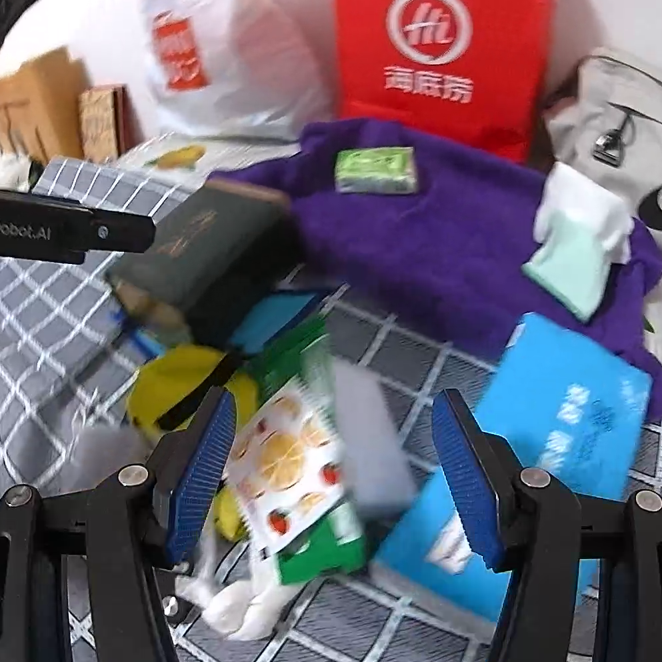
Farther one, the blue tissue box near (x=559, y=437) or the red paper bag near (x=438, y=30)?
The red paper bag.

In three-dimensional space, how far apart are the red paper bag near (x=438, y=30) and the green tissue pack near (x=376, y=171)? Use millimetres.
164 millimetres.

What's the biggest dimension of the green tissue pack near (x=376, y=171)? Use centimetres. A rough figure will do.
8 centimetres.

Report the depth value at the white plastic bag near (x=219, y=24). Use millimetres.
354 millimetres.

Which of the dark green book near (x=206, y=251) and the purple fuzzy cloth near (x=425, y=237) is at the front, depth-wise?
The dark green book.

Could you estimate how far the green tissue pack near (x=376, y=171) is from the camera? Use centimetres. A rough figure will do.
38 centimetres.

